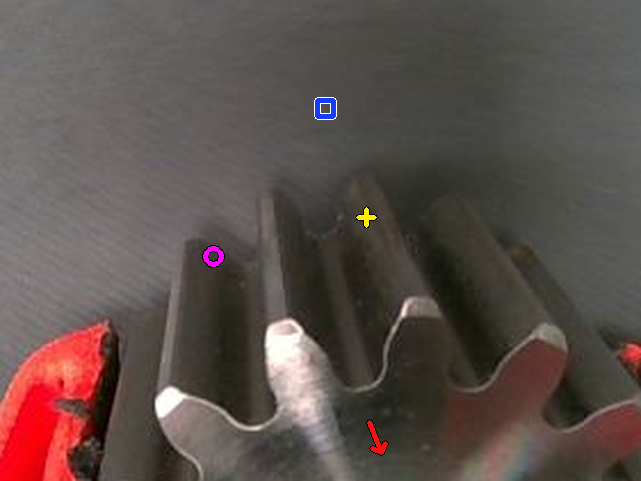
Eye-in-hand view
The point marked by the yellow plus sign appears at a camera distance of 9.3 cm.
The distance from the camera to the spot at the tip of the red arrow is 7.2 cm.
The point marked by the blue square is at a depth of 10.6 cm.
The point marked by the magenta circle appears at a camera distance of 9.9 cm.
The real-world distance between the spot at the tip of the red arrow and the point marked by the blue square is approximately 4.7 cm.
